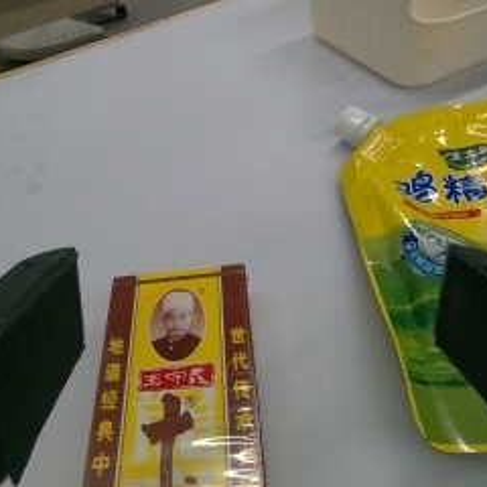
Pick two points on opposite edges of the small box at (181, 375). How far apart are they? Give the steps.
Physical size ≈ 5.7 cm
Edge pixels: (100, 375), (254, 375)
Apparent size = 254 − 100 = 154 px
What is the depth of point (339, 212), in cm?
23.4
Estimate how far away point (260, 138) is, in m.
0.285
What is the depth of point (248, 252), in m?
0.223
